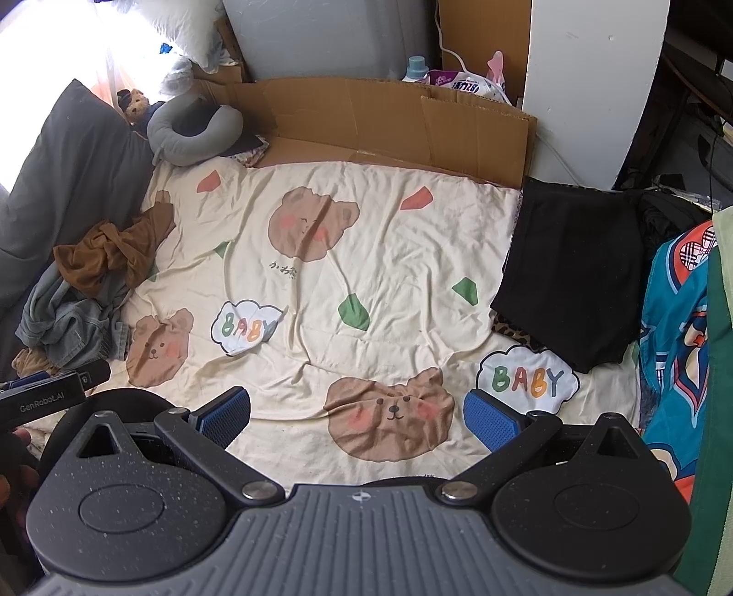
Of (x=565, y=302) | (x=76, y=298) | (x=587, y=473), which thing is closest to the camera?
(x=587, y=473)

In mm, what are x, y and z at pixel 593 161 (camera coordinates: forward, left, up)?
(536, -492, 332)

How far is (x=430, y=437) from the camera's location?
49.1cm

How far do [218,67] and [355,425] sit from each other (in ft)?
3.26

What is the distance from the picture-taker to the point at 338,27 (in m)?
0.58

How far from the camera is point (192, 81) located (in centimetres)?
76.7

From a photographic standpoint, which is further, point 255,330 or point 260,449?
point 255,330

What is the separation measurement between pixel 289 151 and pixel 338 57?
327 mm

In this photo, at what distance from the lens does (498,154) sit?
0.63m

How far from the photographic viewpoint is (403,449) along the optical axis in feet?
1.61

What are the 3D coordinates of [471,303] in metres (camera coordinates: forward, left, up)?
(0.591, -0.200, 0.029)

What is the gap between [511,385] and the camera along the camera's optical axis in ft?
1.68

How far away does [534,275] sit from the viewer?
50.7 centimetres

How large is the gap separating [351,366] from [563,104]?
64.7cm

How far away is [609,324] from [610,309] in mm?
27

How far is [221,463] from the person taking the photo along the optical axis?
0.07m

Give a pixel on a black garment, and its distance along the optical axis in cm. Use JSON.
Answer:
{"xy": [573, 271], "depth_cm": 49.2}

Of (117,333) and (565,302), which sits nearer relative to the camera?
(565,302)
